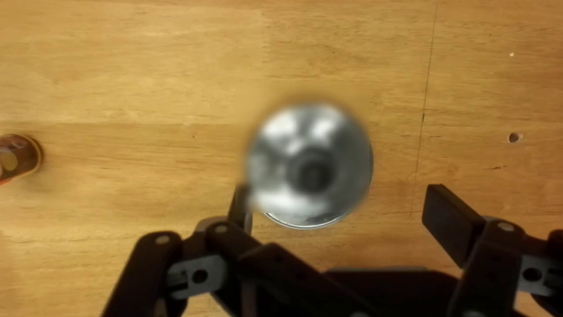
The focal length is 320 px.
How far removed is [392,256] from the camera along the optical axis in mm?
269

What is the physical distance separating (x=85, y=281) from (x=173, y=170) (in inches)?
4.36

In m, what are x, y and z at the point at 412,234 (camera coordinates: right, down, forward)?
(0.107, 0.061, 0.266)

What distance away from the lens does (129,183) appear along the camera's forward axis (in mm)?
232

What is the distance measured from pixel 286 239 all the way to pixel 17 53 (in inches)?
8.78

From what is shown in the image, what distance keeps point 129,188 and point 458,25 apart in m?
0.264

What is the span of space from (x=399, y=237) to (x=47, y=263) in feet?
0.892

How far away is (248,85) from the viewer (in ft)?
0.740

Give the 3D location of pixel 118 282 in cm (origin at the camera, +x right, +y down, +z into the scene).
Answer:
(-4.4, 3.3, 8.7)

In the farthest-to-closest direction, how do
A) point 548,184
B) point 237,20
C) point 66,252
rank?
point 548,184 → point 66,252 → point 237,20

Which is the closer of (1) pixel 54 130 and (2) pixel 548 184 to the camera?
(1) pixel 54 130

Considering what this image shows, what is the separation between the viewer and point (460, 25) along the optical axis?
0.759 ft

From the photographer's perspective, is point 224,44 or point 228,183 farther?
point 228,183

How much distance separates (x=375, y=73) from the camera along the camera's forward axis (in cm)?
23.3

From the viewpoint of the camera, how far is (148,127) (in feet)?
0.739

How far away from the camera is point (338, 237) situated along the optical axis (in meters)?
0.259

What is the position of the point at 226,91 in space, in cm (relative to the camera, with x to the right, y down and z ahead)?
(-3.9, -4.8, 22.5)

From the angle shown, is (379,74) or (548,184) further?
(548,184)

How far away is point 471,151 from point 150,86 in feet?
0.803

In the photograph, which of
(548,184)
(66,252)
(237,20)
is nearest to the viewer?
(237,20)

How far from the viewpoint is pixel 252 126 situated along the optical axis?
23.2 cm

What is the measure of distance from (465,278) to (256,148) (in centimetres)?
16.8

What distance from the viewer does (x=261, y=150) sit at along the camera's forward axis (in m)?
0.232
